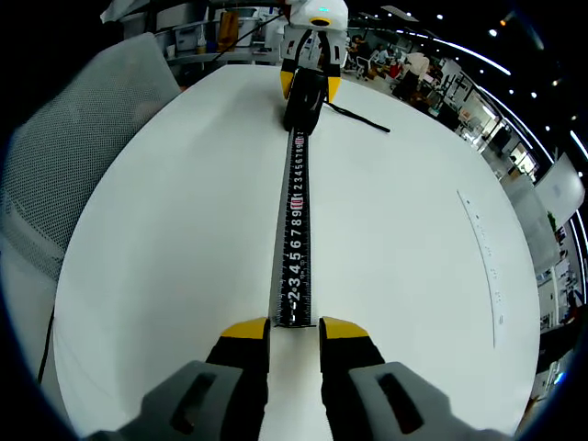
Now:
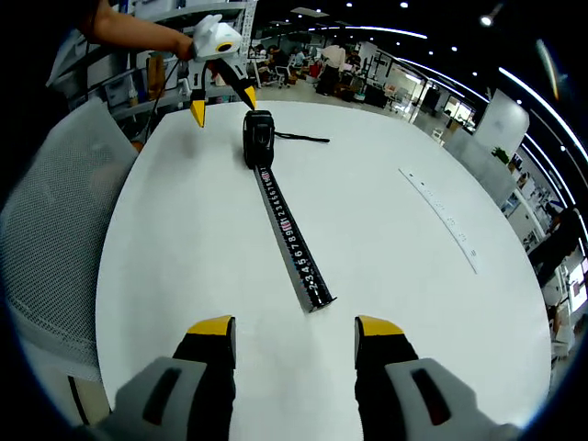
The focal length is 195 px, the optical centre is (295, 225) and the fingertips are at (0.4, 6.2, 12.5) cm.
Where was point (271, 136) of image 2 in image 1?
[320, 99]
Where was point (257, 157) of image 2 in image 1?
[297, 119]
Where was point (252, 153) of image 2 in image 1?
[292, 112]
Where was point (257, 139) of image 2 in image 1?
[302, 97]
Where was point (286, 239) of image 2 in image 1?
[288, 220]
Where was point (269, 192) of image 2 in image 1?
[295, 159]
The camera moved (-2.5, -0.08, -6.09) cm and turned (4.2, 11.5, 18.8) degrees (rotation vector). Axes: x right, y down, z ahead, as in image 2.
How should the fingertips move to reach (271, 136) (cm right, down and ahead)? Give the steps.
In image 1: (320, 99)
Lens distortion: large, but it has little effect on this depth
Without the rotation = (320, 99) rotated by (-4.2, -11.5, -18.8) degrees = (243, 122)
Parallax in x = 243 - 271 = -28 px
Pixels from centre = 243 - 295 = -52 px
Depth = (focal length * move right - pixels from centre * move ahead) / parallax = (195 * (-2.5) - (-52) * (-6.09)) / (-28) = (-487.5 - 316.68) / (-28) = -804.18 / (-28) = 28.7 cm
Right of the camera: about -3.9 cm
Down from the camera: about -14.3 cm
From the fingertips = (right, down, depth) - fingertips = (-3.9, -14.3, 28.7) - (0.4, 6.2, 12.5) = (-4.3, -20.5, 16.2) cm
Would closing now pinch that exact spot? no
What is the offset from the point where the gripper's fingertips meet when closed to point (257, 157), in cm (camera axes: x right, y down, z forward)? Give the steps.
In image 1: (297, 119)
Lens distortion: large, but it has little effect on this depth
Without the rotation = (297, 119) rotated by (-4.2, -11.5, -18.8) degrees = (226, 145)
Parallax in x = 226 - 257 = -31 px
Pixels from centre = 226 - 295 = -69 px
Depth = (focal length * move right - pixels from centre * move ahead) / parallax = (195 * (-2.5) - (-69) * (-6.09)) / (-31) = (-487.5 - 420.21) / (-31) = -907.71 / (-31) = 29.3 cm
Right of the camera: about -6.1 cm
Down from the camera: about -10.8 cm
From the fingertips = (right, down, depth) - fingertips = (-6.1, -10.8, 29.3) - (0.4, 6.2, 12.5) = (-6.5, -17.0, 16.8) cm
Would closing now pinch that exact spot? no
